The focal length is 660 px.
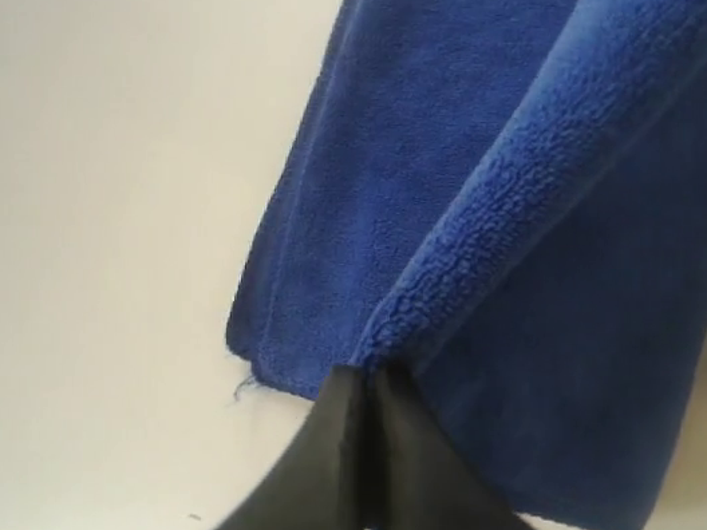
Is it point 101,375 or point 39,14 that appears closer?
point 101,375

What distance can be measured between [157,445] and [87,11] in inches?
11.69

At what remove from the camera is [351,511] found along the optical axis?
74mm

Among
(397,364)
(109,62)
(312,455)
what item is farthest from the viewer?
(109,62)

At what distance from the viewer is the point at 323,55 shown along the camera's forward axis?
34.6 cm

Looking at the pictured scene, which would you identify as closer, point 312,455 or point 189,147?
point 312,455

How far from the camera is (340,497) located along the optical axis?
3.07 inches

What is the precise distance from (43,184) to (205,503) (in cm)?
23.1

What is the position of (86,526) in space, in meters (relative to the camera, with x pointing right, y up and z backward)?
(-0.132, -0.129, -0.335)

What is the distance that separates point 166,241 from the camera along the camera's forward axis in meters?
0.361

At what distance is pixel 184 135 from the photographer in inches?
14.82

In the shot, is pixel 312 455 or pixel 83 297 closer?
pixel 312 455

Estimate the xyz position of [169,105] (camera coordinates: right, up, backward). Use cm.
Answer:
(-10.9, 9.5, -38.8)

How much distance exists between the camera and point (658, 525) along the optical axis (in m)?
0.219

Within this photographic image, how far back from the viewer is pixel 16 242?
1.355 ft

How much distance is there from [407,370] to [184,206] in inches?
10.75

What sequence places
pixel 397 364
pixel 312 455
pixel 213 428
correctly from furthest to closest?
1. pixel 213 428
2. pixel 397 364
3. pixel 312 455

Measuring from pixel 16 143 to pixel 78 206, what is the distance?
3.34 inches

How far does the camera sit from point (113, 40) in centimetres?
42.6

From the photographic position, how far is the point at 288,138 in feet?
1.122

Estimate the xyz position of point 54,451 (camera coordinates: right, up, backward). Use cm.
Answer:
(-15.8, -9.8, -35.6)

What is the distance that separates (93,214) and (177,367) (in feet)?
0.384

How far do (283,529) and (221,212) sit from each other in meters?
0.292
